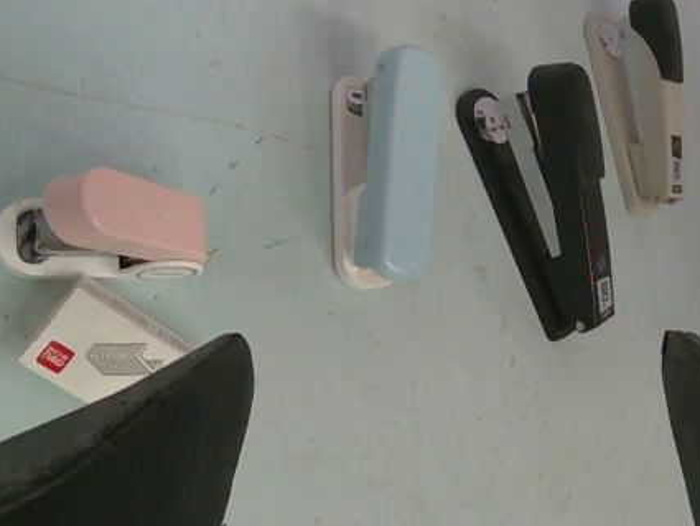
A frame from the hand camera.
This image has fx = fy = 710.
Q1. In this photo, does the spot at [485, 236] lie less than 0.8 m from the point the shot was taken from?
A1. yes

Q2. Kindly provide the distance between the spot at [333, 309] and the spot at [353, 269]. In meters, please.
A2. approximately 0.020 m

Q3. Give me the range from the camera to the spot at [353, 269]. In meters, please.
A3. approximately 0.325 m

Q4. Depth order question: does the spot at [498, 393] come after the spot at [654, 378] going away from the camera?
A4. no

